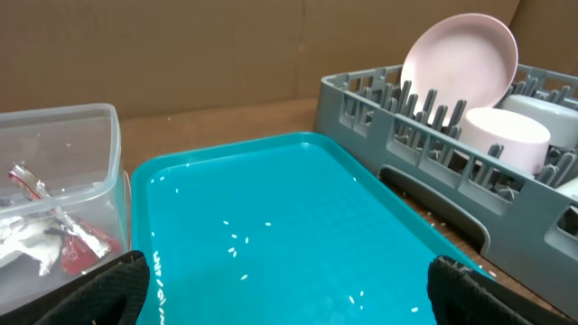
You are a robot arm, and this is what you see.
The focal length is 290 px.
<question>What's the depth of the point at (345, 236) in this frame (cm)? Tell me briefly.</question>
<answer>The point at (345, 236) sits about 32.6 cm away.</answer>
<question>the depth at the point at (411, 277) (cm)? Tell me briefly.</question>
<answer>About 28.5 cm from the camera.</answer>
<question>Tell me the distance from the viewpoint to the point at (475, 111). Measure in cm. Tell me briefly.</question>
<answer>40.9 cm or so.</answer>
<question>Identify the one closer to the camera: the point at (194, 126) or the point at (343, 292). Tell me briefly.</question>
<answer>The point at (343, 292) is closer.</answer>
